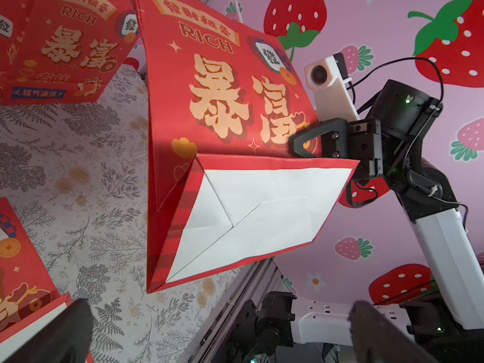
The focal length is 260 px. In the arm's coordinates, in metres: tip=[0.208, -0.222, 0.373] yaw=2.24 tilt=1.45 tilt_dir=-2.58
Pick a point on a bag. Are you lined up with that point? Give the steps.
Bag: at (228, 102)
Going straight down, the gripper lands: below the image
Gap right in the image ≈ -0.004 m
Gap up in the image ≈ 0.160 m
Image right, in the arm's axes = (cos(yaw), sin(yaw)) = (cos(2.24), sin(2.24)) = (-0.620, 0.784)
Image up, in the arm's axes = (-sin(yaw), cos(yaw)) = (-0.784, -0.620)
Move = gap right · image right + gap up · image up = -0.004 · (-0.620, 0.784) + 0.160 · (-0.784, -0.620) = (-0.123, -0.102) m
New position = tip + move = (0.208, -0.222) + (-0.123, -0.102) = (0.085, -0.324) m
Length of the move = √((-0.123)² + (-0.102)²) = 0.160 m
Lined up (within 0.02 m)? 0.160 ≥ 0.02, so no
